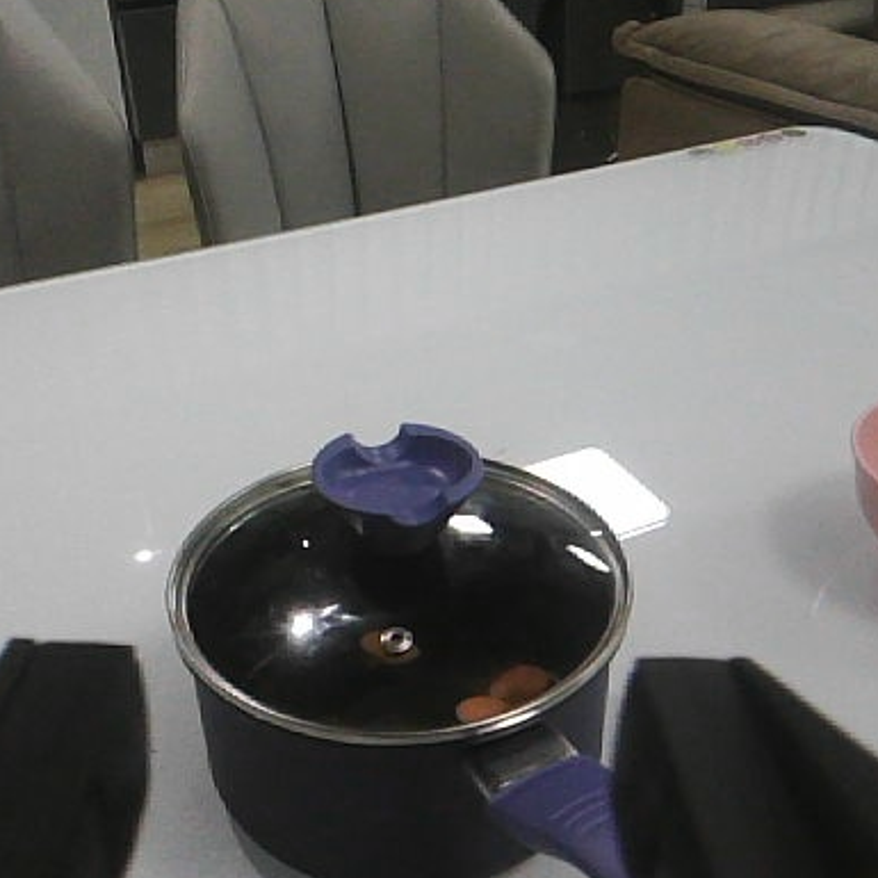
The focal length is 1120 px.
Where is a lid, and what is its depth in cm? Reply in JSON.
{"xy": [459, 594], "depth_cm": 40.6}
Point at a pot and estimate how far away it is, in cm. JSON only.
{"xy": [397, 614], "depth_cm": 40.0}
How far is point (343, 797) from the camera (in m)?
0.378
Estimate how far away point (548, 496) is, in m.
0.456
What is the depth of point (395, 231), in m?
0.951
